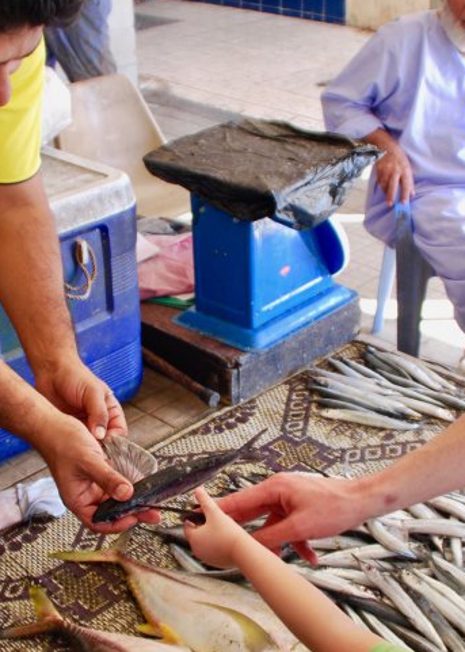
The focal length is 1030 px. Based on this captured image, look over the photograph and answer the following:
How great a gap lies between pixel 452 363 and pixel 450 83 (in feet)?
4.01

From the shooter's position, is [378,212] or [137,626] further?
[378,212]

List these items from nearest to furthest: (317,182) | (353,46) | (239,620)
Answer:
(239,620) → (317,182) → (353,46)

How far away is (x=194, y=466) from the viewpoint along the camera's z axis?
254cm

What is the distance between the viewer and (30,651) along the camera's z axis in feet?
8.96

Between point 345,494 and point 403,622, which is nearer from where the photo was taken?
point 345,494

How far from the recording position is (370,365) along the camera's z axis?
161 inches

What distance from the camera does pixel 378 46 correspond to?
14.9 feet

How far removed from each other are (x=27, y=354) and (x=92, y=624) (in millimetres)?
797

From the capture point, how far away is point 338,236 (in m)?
4.23

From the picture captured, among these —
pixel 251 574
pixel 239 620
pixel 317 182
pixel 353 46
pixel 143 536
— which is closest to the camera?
pixel 251 574

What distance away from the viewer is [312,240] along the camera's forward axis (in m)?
4.20

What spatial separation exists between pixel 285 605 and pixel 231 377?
2.08m

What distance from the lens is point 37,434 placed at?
248 cm

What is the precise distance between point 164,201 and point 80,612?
307cm

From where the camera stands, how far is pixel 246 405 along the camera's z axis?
12.8ft

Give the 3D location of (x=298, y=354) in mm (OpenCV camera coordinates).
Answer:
(267, 117, 4163)

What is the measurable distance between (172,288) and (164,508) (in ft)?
6.80

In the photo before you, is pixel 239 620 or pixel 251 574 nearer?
pixel 251 574

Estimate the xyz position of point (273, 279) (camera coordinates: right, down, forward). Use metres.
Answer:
(0.16, -0.18, 4.03)

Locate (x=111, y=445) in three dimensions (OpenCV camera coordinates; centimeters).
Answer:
(-32, 32, 269)

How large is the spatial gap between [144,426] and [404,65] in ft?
6.28

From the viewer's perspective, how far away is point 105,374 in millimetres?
3931
